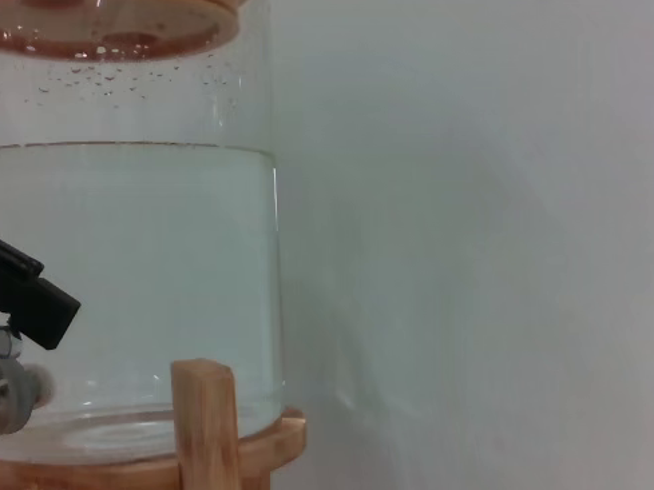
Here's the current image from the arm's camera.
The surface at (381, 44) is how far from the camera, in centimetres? 45.6
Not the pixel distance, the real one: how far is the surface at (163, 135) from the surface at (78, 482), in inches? 5.5
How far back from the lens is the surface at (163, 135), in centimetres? 32.7
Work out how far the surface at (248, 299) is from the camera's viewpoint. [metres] 0.350
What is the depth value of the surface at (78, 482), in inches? 12.3
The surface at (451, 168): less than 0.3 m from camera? no
